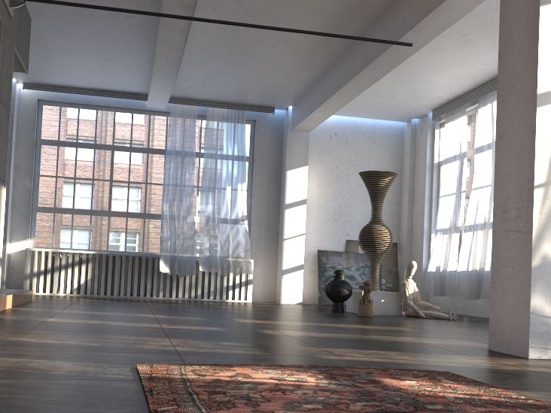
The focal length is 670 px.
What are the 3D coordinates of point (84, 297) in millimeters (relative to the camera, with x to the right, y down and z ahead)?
(-3466, 1654, 11994)

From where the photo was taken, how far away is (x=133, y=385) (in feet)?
9.84

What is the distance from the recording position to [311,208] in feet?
45.9

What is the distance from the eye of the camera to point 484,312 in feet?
36.7

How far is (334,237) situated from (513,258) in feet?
28.8

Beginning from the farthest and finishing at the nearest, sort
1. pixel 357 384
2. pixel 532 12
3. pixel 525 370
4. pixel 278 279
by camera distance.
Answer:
pixel 278 279
pixel 532 12
pixel 525 370
pixel 357 384

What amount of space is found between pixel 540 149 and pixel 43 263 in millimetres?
9749

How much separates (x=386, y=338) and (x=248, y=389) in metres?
3.51

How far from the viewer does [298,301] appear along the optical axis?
13348 mm

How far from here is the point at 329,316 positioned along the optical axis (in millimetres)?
9464

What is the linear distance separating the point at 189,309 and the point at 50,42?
4644mm

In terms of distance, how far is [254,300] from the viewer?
1354 cm

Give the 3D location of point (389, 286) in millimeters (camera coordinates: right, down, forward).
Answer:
(2410, 1703, 14021)

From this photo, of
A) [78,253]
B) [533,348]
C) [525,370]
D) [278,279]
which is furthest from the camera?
[278,279]

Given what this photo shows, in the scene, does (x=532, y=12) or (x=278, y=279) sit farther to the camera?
(x=278, y=279)

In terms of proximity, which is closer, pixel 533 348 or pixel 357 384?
pixel 357 384

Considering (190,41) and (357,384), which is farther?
(190,41)

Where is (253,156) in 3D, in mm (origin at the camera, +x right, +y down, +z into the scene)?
(-459, -1029, 13790)

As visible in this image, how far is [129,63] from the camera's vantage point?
11.3 meters

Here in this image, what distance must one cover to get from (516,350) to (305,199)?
8.64 metres

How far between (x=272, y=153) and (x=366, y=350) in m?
9.18

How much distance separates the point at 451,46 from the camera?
982cm

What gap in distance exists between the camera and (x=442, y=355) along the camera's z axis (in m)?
4.90
